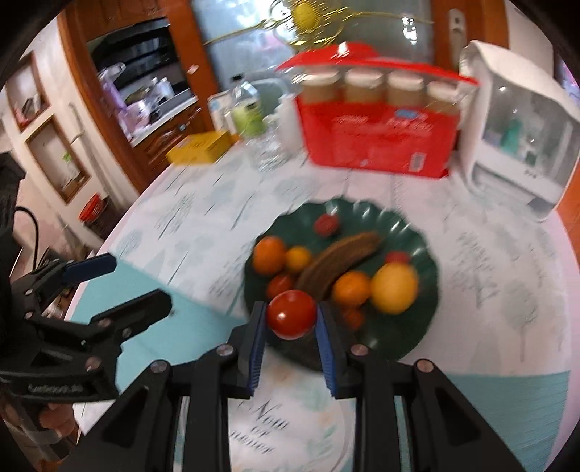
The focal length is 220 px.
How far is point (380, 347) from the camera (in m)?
0.20
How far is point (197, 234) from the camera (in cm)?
36.9
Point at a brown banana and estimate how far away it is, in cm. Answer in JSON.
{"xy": [341, 258], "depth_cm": 24.6}
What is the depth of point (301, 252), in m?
0.27
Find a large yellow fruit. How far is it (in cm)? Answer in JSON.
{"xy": [394, 289], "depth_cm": 20.2}
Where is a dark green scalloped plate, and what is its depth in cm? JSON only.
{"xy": [414, 235], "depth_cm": 26.2}
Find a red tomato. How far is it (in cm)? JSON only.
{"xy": [292, 314], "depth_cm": 10.5}
